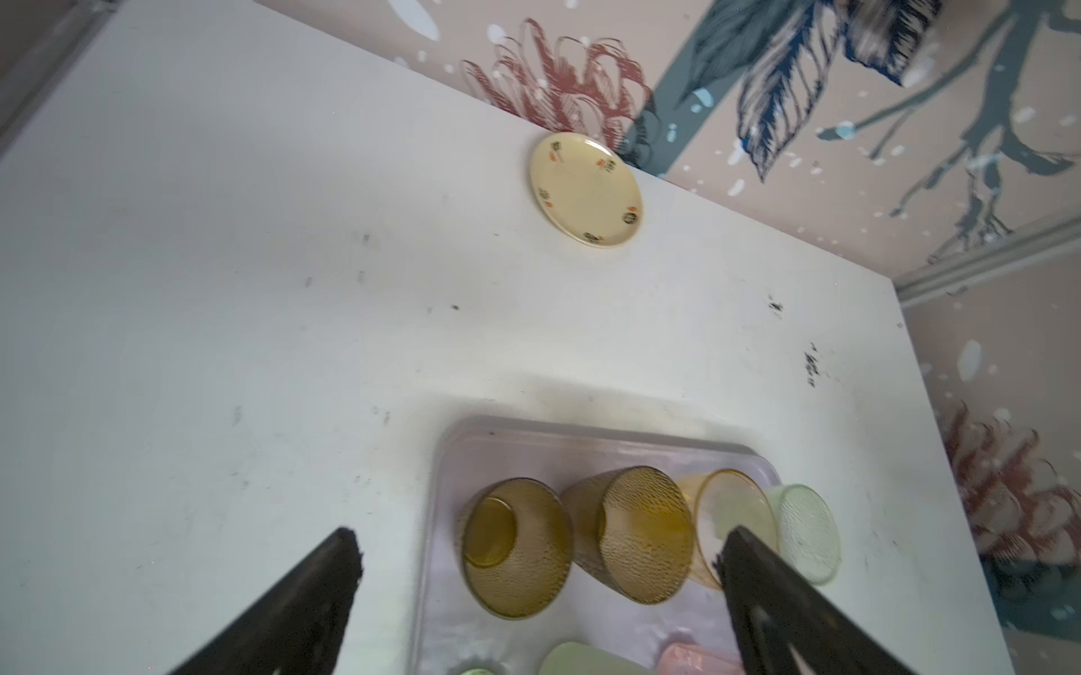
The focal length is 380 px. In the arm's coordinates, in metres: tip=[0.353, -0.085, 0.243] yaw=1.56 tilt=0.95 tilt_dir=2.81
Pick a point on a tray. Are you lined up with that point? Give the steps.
Tray: at (493, 448)
Spot straight below the gripper: (416, 519)
Gap right in the picture ≈ 0.056 m
Gap up in the picture ≈ 0.051 m
Picture right, in the arm's axes = (cos(yaw), sin(yaw)) = (cos(1.56), sin(1.56)) = (0.011, 1.000)
Picture up, in the arm's axes = (-sin(yaw), cos(yaw)) = (-1.000, 0.011)
Move = gap right × picture right + gap up × picture up = 0.056 × (0.011, 1.000) + 0.051 × (-1.000, 0.011) = (-0.050, 0.057) m
Target = tip + move = (0.353, -0.085) + (-0.050, 0.057) = (0.303, -0.028) m
Length of the move = √((-0.050)² + 0.057²) = 0.076 m
Lined up (within 0.02 m)? 0.076 ≥ 0.02, so no
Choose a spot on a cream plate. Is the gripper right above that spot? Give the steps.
Cream plate: at (587, 193)
Spot straight below the gripper: (416, 519)
Gap right in the picture ≈ 0.162 m
Gap up in the picture ≈ 0.340 m
Picture right, in the arm's axes = (cos(yaw), sin(yaw)) = (cos(1.56), sin(1.56)) = (0.011, 1.000)
Picture up, in the arm's axes = (-sin(yaw), cos(yaw)) = (-1.000, 0.011)
Move = gap right × picture right + gap up × picture up = 0.162 × (0.011, 1.000) + 0.340 × (-1.000, 0.011) = (-0.338, 0.166) m
Target = tip + move = (0.353, -0.085) + (-0.338, 0.166) = (0.015, 0.081) m
Length of the move = √((-0.338)² + 0.166²) = 0.377 m
Lined up (within 0.02 m)? 0.377 ≥ 0.02, so no
